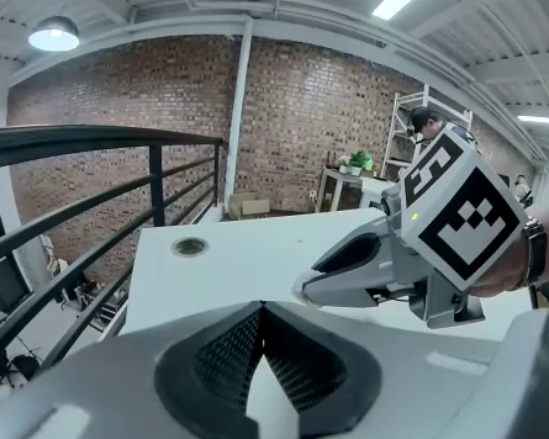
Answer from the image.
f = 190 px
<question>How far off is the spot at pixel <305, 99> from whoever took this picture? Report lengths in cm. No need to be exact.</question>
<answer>214cm</answer>
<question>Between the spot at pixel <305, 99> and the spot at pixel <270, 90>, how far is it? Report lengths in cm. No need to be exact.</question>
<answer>46cm</answer>
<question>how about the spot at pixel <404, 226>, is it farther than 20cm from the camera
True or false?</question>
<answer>False</answer>
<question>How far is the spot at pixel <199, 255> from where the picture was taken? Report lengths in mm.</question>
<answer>288mm</answer>
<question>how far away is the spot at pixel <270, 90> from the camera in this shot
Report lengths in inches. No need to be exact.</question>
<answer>81in</answer>
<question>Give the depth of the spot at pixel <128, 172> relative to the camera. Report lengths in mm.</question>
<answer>2285mm</answer>
